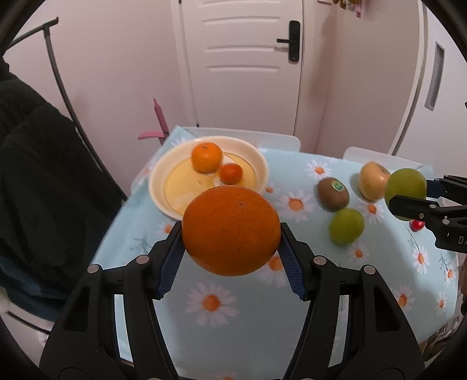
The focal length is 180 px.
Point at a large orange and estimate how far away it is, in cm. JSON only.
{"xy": [231, 227], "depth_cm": 8.6}
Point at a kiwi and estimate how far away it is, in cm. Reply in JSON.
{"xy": [333, 194], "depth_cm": 24.1}
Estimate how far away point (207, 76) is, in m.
1.082
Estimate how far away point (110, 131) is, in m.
0.640
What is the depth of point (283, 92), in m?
1.051
